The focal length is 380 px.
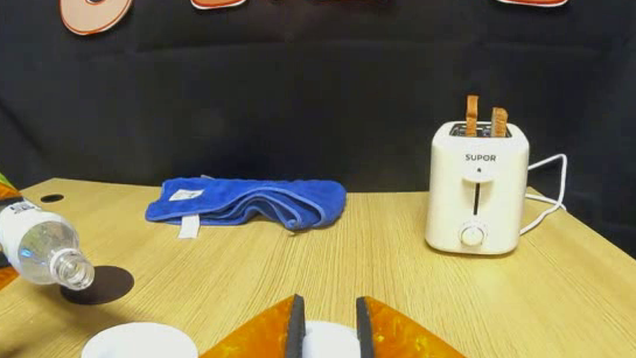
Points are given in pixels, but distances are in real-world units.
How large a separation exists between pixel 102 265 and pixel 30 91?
0.61m

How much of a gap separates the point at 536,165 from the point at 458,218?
0.843 ft

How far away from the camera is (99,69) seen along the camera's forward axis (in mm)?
630

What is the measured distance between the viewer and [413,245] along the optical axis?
1.517 ft

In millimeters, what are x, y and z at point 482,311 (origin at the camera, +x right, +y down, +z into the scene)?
(150, 144, 301)

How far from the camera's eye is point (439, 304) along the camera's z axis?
32.7cm

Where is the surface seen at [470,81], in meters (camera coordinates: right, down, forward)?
(0.238, -0.167, 0.522)

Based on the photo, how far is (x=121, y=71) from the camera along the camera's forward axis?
0.63 m

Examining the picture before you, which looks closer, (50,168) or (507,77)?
(507,77)

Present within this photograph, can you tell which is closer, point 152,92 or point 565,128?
point 565,128

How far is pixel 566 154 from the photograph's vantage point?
1.688 ft

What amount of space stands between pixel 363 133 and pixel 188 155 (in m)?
0.34

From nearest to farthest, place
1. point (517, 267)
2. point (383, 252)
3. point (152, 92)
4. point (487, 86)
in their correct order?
point (517, 267), point (383, 252), point (487, 86), point (152, 92)

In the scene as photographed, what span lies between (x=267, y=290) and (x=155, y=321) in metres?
0.12

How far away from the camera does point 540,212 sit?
1.620ft

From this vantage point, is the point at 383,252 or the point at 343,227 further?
the point at 343,227

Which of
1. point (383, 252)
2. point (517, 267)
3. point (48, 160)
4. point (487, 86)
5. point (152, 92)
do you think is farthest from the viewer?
point (48, 160)

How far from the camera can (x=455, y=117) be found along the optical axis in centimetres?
55.7

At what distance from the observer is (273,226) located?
558 mm

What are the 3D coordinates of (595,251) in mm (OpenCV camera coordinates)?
(337, 114, 355)

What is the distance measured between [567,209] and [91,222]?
820 millimetres

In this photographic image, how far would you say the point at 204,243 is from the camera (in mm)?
500

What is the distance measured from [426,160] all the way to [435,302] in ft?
1.10
